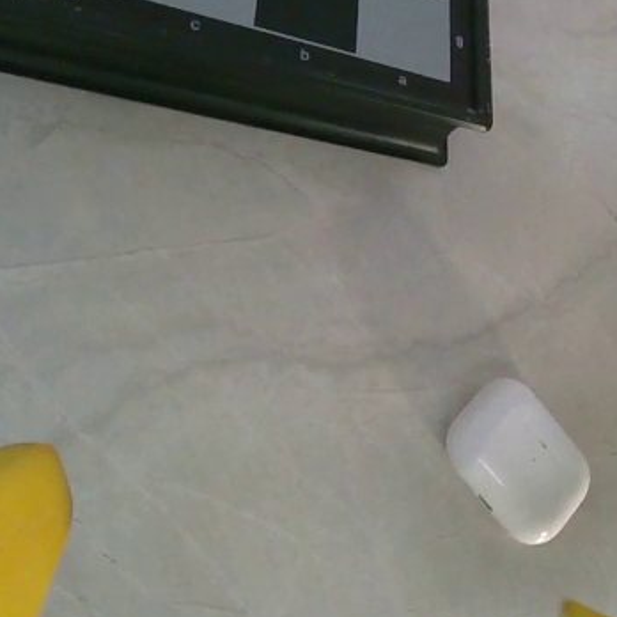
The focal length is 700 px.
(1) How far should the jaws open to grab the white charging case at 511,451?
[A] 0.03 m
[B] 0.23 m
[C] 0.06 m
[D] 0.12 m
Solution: C
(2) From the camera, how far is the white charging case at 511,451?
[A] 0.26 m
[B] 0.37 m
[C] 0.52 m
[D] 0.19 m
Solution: A
